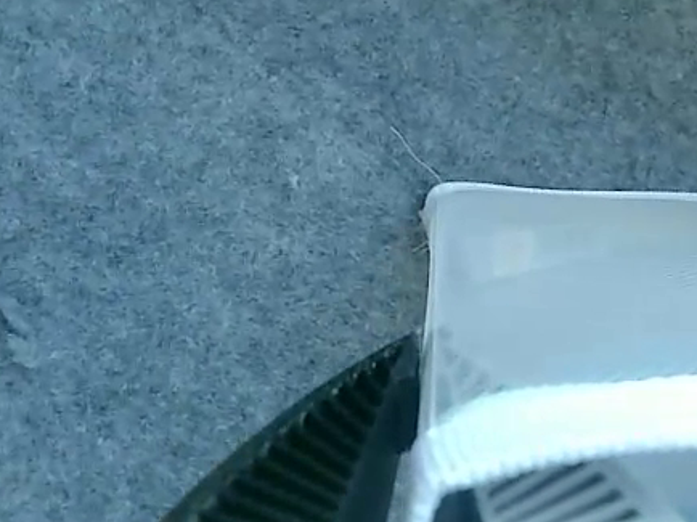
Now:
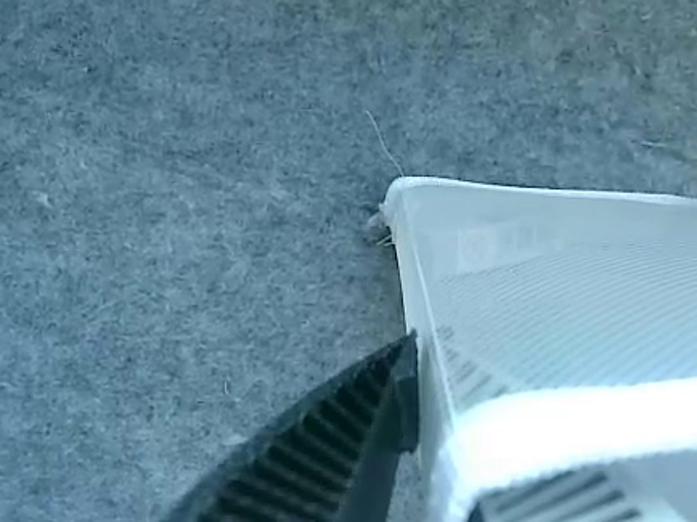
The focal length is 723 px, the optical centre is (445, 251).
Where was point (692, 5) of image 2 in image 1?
out of view
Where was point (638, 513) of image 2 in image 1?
on the gripper
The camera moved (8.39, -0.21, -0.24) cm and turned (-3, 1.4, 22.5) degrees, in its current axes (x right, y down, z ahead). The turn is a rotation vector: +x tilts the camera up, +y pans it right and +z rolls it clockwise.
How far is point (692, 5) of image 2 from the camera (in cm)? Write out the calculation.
In image 1: out of view, so can't triangulate
Depth by eye ≈ 30.2 cm
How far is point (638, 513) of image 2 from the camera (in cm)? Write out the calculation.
In image 1: it moves with the camera, so can't triangulate
Depth by eye ≈ 8.8 cm
